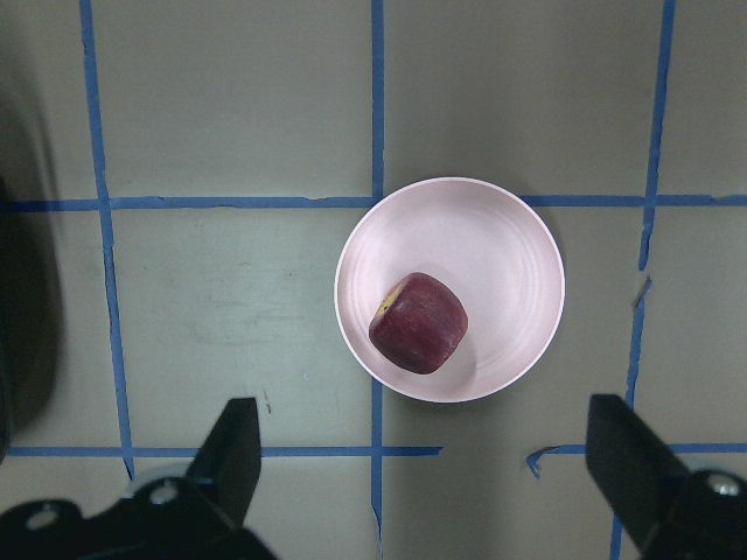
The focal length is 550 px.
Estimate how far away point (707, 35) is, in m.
0.453
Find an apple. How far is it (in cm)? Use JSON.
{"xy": [418, 323], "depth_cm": 41.6}
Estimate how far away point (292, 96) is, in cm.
45.8
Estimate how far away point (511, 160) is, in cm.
47.1
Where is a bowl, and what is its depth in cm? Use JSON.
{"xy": [460, 230], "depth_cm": 47.8}
